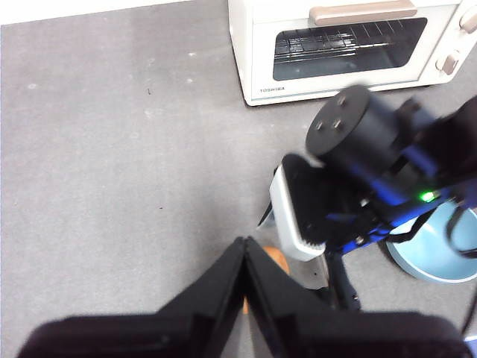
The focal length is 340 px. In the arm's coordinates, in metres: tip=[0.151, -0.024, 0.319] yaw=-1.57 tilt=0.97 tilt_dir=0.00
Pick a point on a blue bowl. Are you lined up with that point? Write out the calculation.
Blue bowl: at (447, 253)
Going straight down, the gripper lands: below the image
Error right in the image ≈ 0.259 m
Error up in the image ≈ 0.125 m
Image right, in the arm's axes = (cos(yaw), sin(yaw)) = (cos(-1.57), sin(-1.57)) = (0.001, -1.000)
Image up, in the arm's axes = (-sin(yaw), cos(yaw)) = (1.000, 0.001)
Move = error right × image right + error up × image up = 0.259 × (0.001, -1.000) + 0.125 × (1.000, 0.001) = (0.125, -0.259) m
New position = tip + move = (0.151, -0.024) + (0.125, -0.259) = (0.276, -0.283) m
Distance to move = √(0.125² + (-0.259)²) = 0.288 m
Lined up (within 0.02 m)? 0.288 ≥ 0.02, so no
